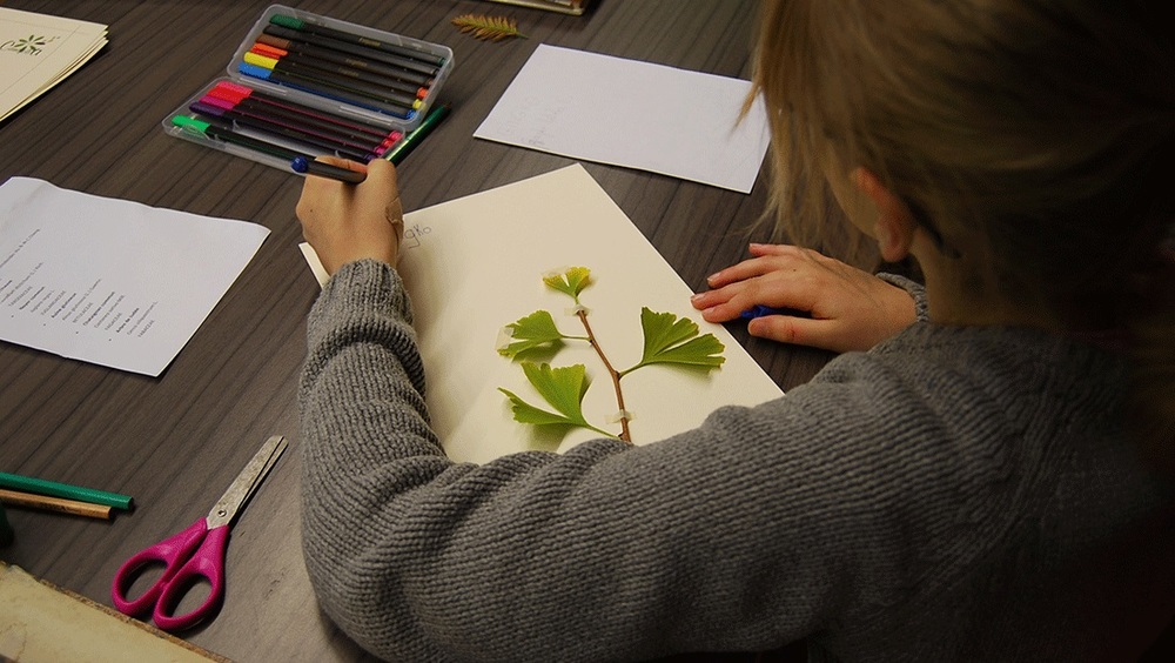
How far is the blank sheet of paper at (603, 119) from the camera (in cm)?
92.0
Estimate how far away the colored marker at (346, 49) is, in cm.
93.7
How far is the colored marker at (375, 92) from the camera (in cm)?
92.5
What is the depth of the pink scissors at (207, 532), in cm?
59.5
